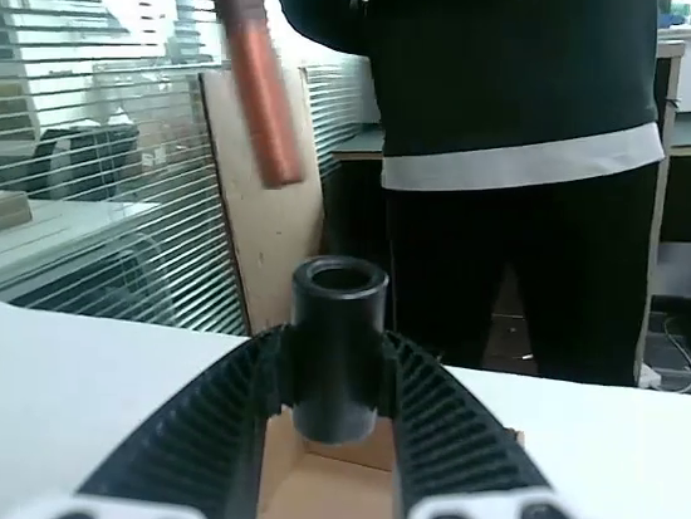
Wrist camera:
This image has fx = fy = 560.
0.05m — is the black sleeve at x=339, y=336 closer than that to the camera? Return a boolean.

False

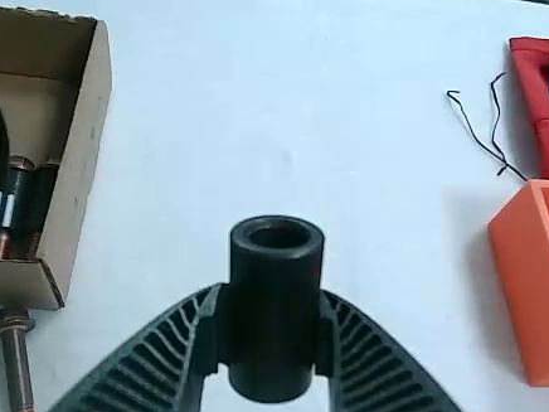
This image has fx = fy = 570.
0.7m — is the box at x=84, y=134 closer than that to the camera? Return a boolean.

True

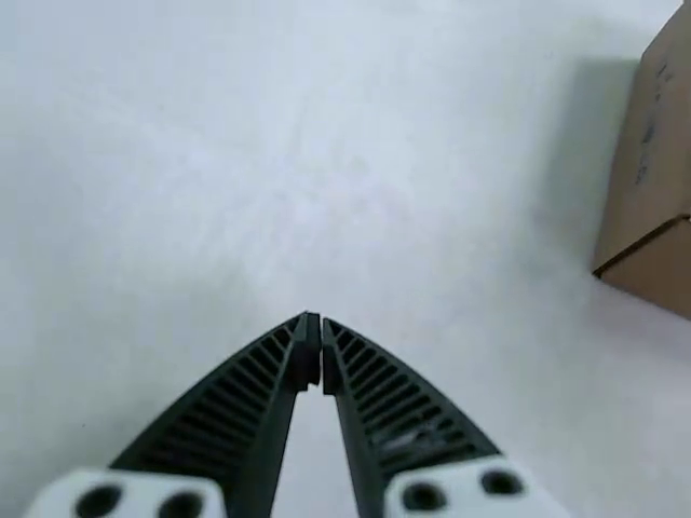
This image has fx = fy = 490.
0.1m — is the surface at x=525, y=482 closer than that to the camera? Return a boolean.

True

